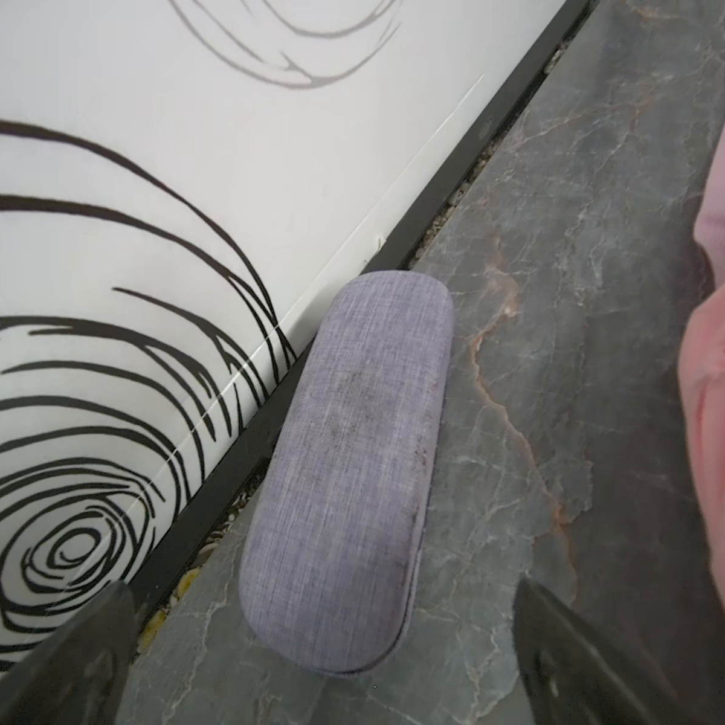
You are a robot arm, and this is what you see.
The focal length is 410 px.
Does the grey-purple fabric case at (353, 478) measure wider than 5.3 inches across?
nope
